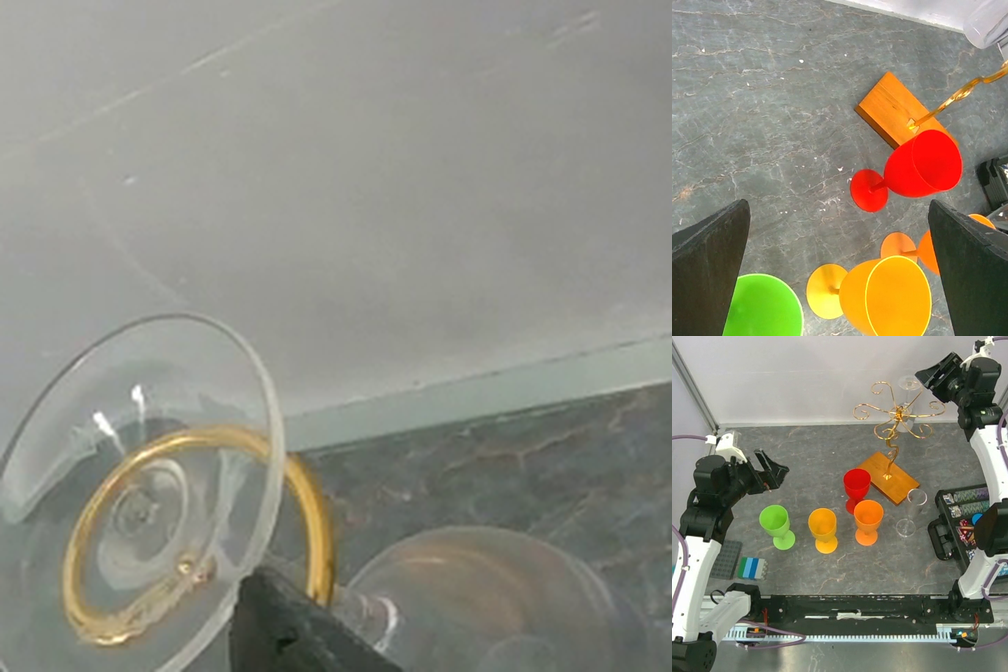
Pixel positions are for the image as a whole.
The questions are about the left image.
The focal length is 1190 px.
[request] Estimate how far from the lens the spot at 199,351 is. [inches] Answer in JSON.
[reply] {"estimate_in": 8}
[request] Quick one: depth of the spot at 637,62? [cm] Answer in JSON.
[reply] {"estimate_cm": 41}
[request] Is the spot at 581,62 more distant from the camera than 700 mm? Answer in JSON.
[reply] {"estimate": false}
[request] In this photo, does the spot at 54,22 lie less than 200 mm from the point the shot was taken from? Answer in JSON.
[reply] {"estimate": false}
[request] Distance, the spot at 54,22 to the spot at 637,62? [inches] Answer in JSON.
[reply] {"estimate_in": 7}
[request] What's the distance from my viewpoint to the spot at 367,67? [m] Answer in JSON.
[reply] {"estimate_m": 0.41}
